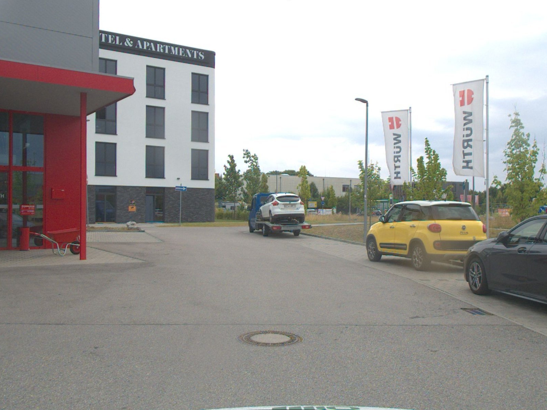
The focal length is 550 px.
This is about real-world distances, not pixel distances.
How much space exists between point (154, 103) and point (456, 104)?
29.0m

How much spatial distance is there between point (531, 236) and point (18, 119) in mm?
15622

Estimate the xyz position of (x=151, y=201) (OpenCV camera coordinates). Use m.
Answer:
(-10.26, -0.32, 46.60)

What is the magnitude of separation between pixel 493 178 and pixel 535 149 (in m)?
2.84

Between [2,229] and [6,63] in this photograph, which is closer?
[6,63]

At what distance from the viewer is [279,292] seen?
9.33 meters

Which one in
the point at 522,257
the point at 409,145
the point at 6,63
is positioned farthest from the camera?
the point at 409,145

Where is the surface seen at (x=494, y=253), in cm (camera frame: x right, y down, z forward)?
(374, 78, 924)

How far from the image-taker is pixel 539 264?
7.92 metres

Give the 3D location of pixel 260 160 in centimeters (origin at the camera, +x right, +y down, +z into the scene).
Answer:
(-124, -406, 5322)

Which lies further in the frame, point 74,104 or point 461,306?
point 74,104

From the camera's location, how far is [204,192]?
4883cm

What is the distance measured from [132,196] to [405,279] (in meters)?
36.8

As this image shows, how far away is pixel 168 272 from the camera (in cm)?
1185

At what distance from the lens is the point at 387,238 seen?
1505 cm

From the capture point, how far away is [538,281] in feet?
26.1

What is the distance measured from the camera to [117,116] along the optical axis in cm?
4457

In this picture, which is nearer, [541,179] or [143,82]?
[541,179]

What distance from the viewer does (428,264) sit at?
43.4 ft

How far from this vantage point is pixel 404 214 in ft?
46.8

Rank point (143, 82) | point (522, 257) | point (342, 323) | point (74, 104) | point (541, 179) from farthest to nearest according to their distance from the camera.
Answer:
point (143, 82) → point (541, 179) → point (74, 104) → point (522, 257) → point (342, 323)

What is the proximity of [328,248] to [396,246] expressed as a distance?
6.17 metres

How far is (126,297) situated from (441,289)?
555 cm
